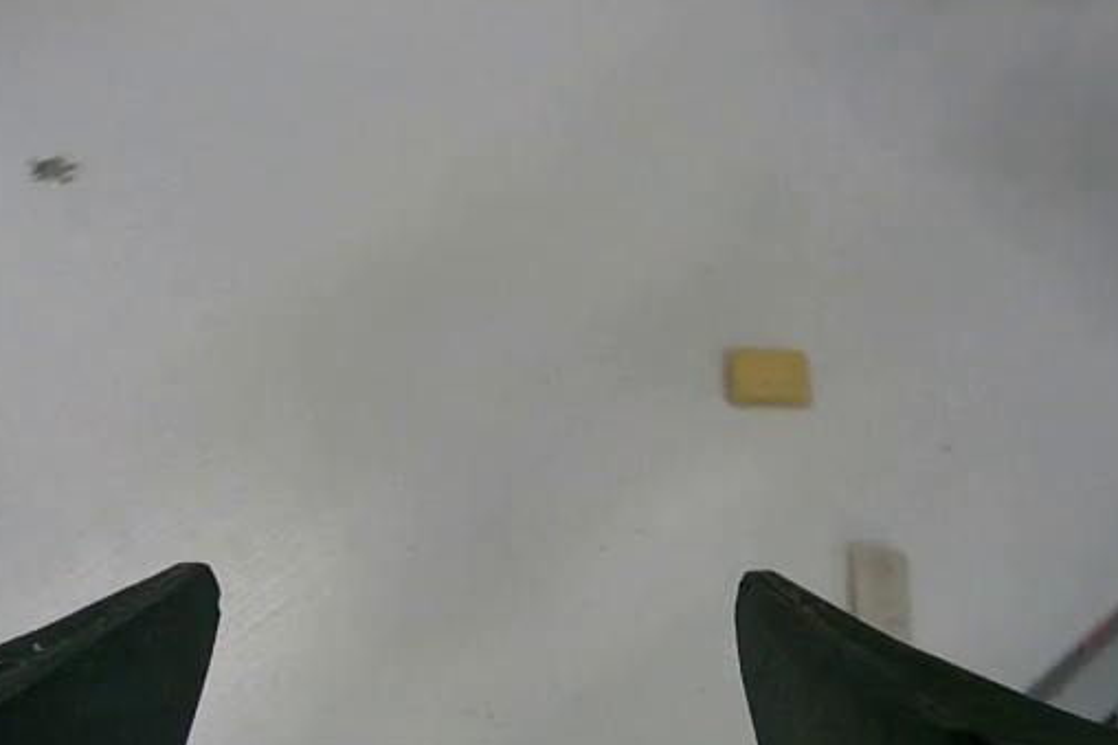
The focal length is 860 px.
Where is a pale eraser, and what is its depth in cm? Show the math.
Position in the image: (879, 579)
Edges: (846, 591), (910, 591)
Size in the image = 910 - 846 = 64 px
Physical size ≈ 2.6 cm
Distance = focal length × physical size / size in the image = 860 × 2.6 / 64 = 34.9 cm
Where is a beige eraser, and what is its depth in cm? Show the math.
Position in the image: (769, 376)
Edges: (723, 377), (809, 377)
Size in the image = 809 - 723 = 86 px
Physical size ≈ 3.6 cm
Distance = focal length × physical size / size in the image = 860 × 3.6 / 86 = 36.0 cm
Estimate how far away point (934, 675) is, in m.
0.095
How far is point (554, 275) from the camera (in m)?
0.384
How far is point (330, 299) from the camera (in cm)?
37.7
